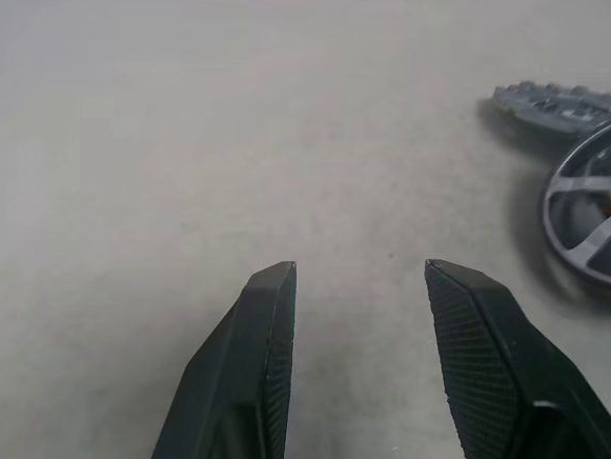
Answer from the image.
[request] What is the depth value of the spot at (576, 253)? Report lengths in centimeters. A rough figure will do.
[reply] 16 centimeters.
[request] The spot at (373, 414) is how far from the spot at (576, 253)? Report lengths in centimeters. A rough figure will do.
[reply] 10 centimeters.
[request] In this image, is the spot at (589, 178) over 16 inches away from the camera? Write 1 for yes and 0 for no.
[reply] 0
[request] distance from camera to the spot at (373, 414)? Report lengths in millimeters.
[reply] 136 millimeters.
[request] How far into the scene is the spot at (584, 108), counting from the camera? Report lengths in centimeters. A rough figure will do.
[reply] 21 centimeters.
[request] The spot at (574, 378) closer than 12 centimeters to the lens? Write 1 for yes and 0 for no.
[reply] 1
